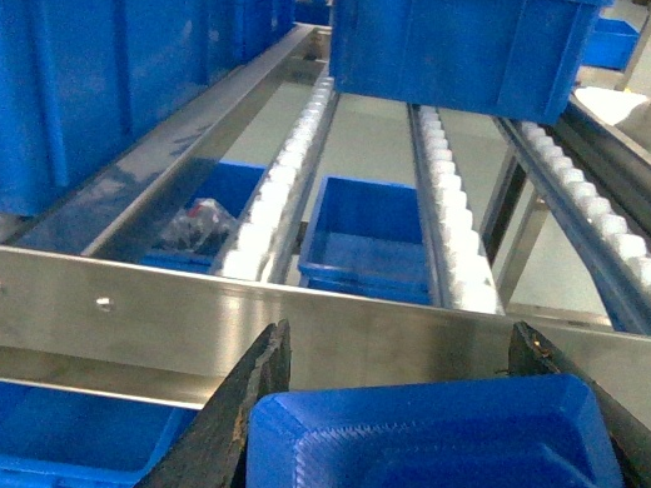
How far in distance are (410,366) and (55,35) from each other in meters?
0.28

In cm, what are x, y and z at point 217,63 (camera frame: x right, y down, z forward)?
(-13.2, -22.2, 62.6)

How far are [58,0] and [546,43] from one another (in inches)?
21.71

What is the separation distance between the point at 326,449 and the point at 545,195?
560 millimetres

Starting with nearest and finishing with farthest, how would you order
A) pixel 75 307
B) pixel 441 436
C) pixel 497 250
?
1. pixel 441 436
2. pixel 75 307
3. pixel 497 250

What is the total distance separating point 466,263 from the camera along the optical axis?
0.35 m

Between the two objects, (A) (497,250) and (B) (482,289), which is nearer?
(B) (482,289)

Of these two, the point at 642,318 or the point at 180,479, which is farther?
the point at 642,318

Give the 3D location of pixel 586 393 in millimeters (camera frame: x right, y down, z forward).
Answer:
(37, 21, 70)

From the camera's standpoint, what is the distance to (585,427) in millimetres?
66

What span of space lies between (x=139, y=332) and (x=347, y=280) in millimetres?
720

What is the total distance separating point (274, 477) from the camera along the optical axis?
0.220 feet

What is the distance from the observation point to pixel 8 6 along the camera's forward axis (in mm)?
269

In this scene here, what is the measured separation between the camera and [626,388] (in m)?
0.26

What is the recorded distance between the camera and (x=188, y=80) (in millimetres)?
553

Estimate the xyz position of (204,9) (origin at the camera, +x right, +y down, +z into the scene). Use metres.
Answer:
(-0.132, -0.258, 0.558)

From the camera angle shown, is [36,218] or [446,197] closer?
[36,218]

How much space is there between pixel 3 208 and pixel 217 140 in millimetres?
199

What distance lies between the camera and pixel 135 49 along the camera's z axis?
0.41 m

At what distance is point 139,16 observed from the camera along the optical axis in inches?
16.05

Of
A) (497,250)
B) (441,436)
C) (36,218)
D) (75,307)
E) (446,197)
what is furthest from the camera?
(497,250)

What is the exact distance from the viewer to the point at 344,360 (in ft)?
0.86

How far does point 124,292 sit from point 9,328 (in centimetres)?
6.6
